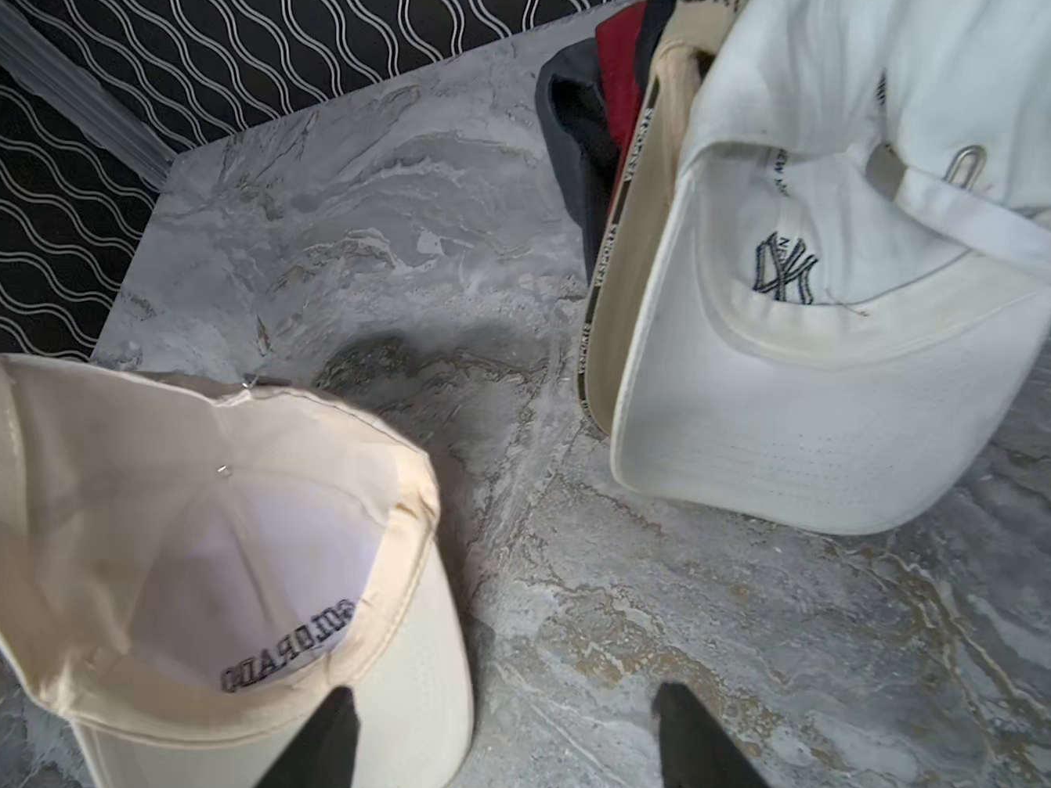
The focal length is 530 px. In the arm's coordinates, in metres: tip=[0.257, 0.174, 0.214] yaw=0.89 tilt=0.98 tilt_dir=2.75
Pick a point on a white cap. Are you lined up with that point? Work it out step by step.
White cap: at (919, 170)
Going straight down, the gripper lands at: (673, 702)
Error right in the picture ≈ 0.146 m
Error up in the picture ≈ 0.204 m
Picture right, in the arm's axes = (cos(yaw), sin(yaw)) = (cos(0.89), sin(0.89)) = (0.629, 0.777)
Picture up, in the arm's axes = (-sin(yaw), cos(yaw)) = (-0.777, 0.629)
Move = error right * picture right + error up * picture up = 0.146 * (0.629, 0.777) + 0.204 * (-0.777, 0.629) = (-0.067, 0.242) m
Target = tip + move = (0.257, 0.174) + (-0.067, 0.242) = (0.190, 0.416) m
Length of the move = sqrt((-0.067)^2 + 0.242^2) = 0.251 m
Lined up (within 0.02 m)? 0.251 >= 0.02, so no
